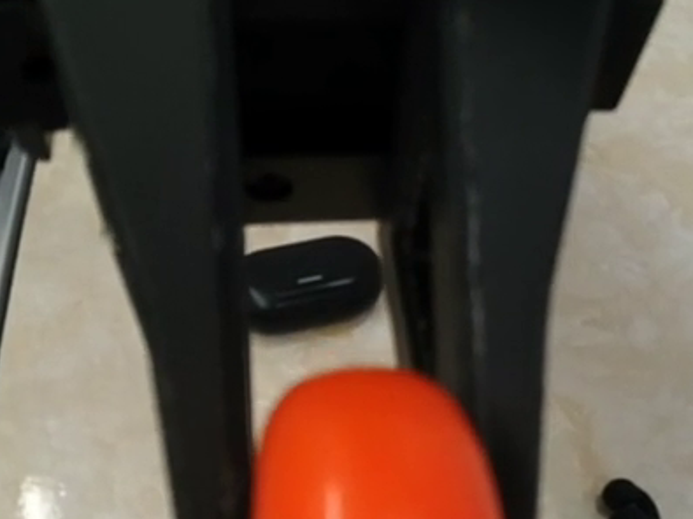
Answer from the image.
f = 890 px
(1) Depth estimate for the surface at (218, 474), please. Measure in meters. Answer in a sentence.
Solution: The camera is separated from the surface at (218, 474) by 0.082 meters.
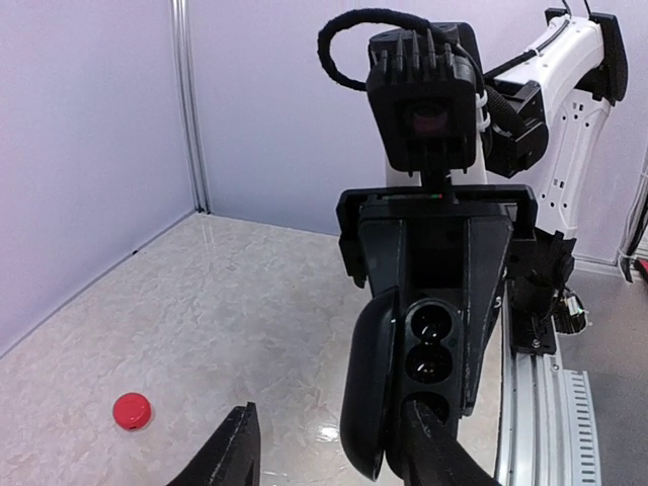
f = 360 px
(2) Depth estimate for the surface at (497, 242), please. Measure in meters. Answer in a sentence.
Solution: The camera is separated from the surface at (497, 242) by 0.136 meters.
